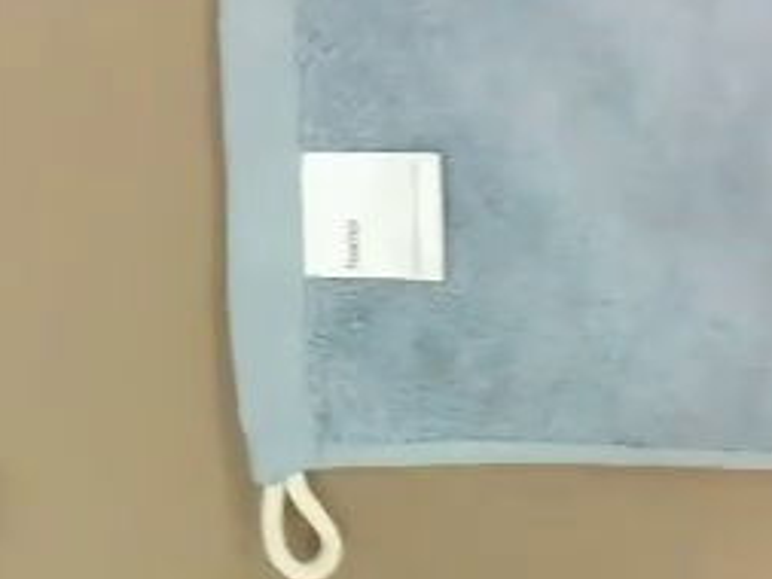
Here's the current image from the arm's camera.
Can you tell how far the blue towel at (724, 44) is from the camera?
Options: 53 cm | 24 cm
24 cm
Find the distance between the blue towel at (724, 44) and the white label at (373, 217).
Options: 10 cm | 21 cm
10 cm
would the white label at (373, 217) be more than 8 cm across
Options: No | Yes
No
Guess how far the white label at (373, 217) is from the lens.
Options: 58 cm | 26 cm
26 cm
